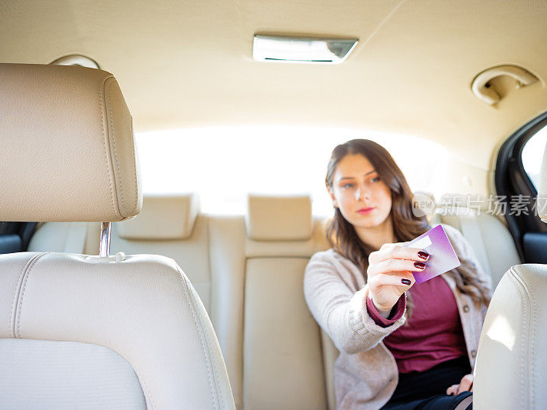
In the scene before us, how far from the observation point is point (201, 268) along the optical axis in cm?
210

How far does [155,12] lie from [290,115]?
0.98 m

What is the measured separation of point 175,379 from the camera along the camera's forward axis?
849mm

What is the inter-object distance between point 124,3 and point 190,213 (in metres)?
0.97

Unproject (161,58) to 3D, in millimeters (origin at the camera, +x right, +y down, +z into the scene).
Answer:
(-412, -542, 1722)

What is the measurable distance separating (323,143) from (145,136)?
0.95 meters

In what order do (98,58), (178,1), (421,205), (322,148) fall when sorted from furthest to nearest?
(322,148) → (421,205) → (98,58) → (178,1)

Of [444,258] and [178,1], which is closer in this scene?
[444,258]

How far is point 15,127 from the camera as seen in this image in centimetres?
90

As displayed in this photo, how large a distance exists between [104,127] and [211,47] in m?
0.84

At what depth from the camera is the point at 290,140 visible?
98.8 inches

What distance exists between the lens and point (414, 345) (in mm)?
1593

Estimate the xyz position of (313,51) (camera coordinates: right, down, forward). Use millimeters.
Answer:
(145, -554, 1687)

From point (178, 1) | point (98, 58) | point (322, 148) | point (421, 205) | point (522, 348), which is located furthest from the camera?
point (322, 148)

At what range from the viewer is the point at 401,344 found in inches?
63.0

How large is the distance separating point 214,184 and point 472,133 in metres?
1.33

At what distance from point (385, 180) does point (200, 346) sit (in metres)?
1.12

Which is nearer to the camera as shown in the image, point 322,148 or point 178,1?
point 178,1

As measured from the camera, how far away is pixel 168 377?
0.85 meters

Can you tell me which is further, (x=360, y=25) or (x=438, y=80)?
(x=438, y=80)

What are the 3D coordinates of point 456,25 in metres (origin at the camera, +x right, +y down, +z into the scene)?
(0.60, -0.59, 1.52)

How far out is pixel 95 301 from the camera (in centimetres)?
89

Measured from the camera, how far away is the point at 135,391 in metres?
0.88
